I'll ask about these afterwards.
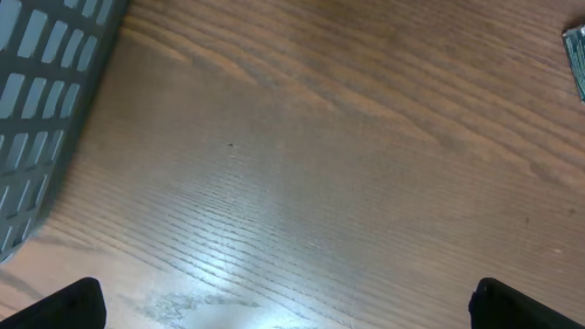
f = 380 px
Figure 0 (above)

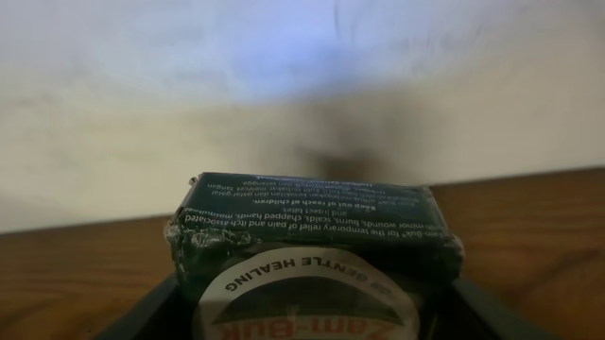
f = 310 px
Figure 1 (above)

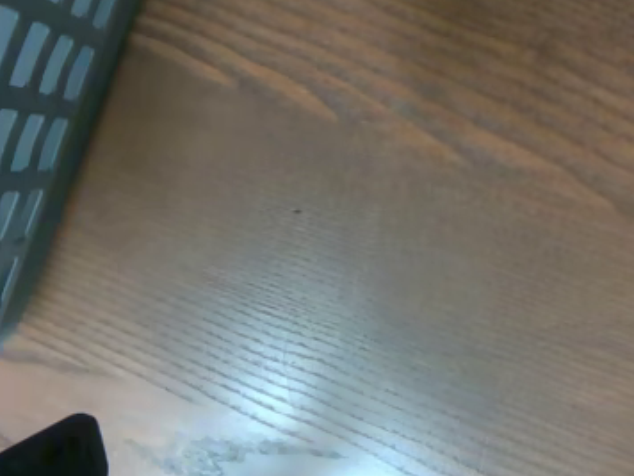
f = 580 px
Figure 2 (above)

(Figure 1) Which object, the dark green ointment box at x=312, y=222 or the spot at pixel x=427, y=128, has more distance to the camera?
the spot at pixel x=427, y=128

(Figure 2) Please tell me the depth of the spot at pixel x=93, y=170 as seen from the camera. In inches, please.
13.6 inches

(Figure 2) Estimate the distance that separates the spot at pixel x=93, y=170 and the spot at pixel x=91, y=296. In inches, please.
2.9 inches

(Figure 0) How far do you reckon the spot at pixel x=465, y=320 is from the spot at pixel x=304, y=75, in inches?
10.0 inches

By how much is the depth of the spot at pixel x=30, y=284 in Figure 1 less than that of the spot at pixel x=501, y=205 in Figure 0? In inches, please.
2.6 inches

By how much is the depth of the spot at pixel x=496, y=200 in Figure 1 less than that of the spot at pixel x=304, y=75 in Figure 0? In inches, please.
2.7 inches

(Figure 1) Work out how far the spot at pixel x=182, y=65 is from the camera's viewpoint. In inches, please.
6.1 inches

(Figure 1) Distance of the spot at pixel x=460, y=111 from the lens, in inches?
7.7 inches

